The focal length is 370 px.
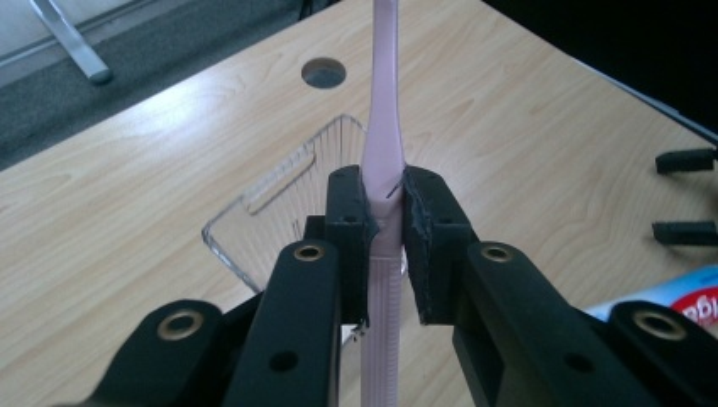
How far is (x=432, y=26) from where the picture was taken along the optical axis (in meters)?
0.448

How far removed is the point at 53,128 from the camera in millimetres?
1062

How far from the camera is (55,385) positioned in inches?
9.67

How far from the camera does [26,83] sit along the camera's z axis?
1128 mm

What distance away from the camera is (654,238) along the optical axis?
0.328 m

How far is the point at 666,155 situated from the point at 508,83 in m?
0.166

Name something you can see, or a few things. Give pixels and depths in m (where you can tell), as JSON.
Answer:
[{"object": "pale pink toothbrush", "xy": [383, 128], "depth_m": 0.095}, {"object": "clear plastic box", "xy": [271, 207]}]

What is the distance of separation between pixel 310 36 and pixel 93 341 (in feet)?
1.189

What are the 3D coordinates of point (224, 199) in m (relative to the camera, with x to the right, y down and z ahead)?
(-0.118, -0.004, 0.321)

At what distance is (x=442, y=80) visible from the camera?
1.326ft

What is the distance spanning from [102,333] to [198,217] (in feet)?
0.349

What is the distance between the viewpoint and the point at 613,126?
0.389 meters

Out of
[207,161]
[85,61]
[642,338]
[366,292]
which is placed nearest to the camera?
[642,338]

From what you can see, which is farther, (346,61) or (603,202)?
(346,61)

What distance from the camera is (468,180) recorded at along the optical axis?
1.129 feet

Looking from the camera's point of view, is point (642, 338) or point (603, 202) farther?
point (603, 202)

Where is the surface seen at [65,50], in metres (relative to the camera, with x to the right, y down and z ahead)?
(-0.966, -0.505, 1.198)

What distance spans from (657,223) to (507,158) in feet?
0.448
